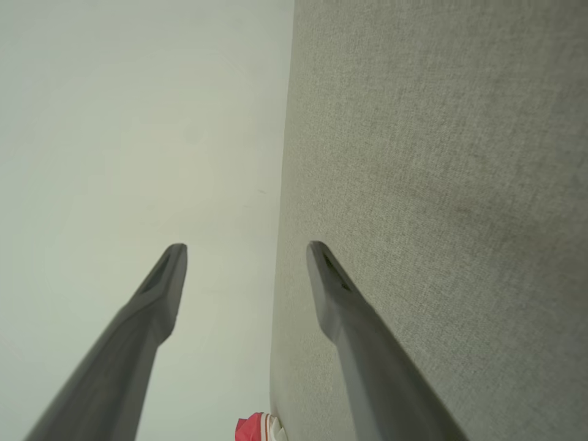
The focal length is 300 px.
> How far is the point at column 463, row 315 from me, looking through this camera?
approx. 5.9 inches
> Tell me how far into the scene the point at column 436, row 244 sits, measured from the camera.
approx. 6.4 inches
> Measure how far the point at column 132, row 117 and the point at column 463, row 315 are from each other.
approx. 24.0 inches
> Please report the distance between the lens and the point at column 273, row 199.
approx. 26.7 inches
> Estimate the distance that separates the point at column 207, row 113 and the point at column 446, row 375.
approx. 22.3 inches
